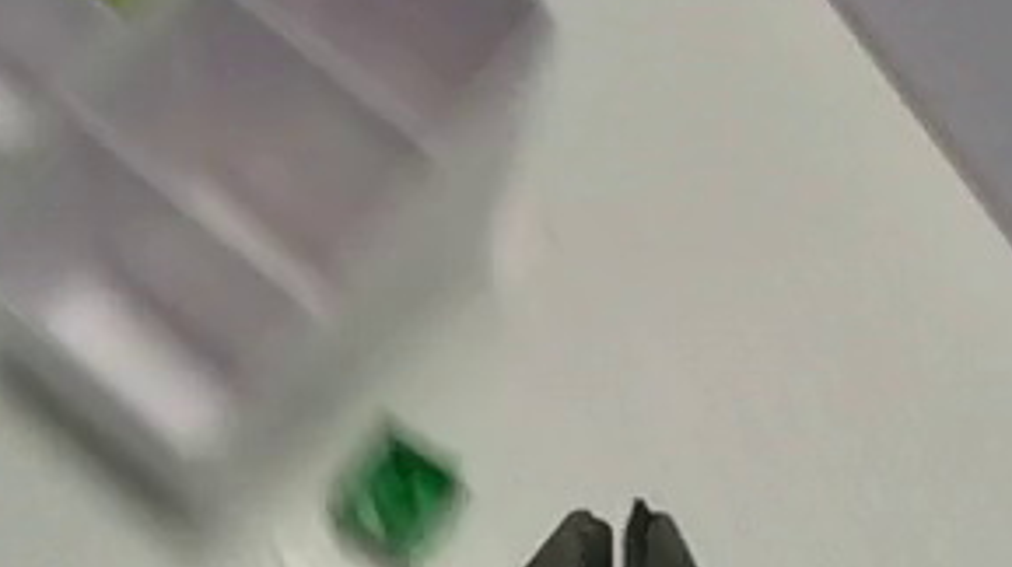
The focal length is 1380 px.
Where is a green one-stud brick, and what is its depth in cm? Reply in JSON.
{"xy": [400, 495], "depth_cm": 43.4}
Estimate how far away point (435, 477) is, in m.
0.439
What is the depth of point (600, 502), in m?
0.463
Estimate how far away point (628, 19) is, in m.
0.545
